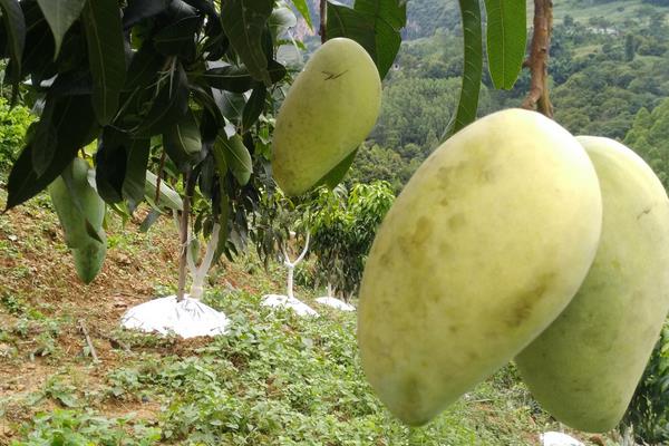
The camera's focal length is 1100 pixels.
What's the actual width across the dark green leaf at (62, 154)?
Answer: 0.06 m.
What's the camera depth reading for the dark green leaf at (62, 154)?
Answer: 1.56 m.
